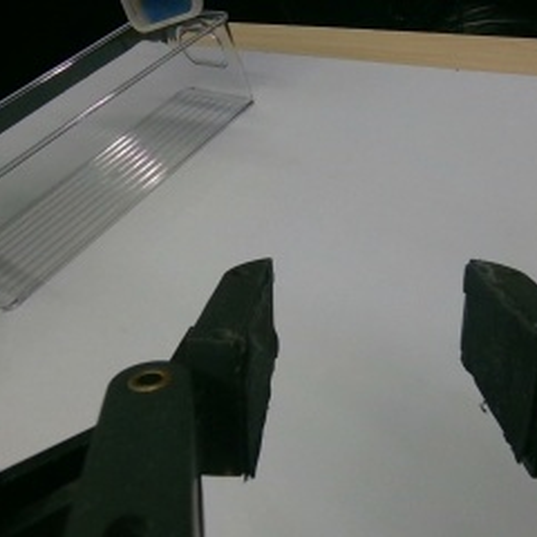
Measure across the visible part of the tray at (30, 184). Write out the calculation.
True size ~ 12.2 cm
Opposite edges: (28, 86), (111, 222)
Apparent size = sqrt((111 - 28)**2 + (222 - 86)**2) = 159 px
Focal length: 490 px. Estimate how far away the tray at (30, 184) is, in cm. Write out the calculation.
Depth = focal length * true size / apparent size = 490 * 12.2 / 159 = 37.6 cm
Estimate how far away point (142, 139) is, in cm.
41.3
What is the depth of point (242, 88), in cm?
41.5
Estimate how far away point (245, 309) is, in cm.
8.2
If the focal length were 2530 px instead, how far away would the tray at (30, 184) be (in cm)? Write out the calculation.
Depth = focal length * true size / apparent size = 2530 * 12.2 / 159 = 194.1 cm
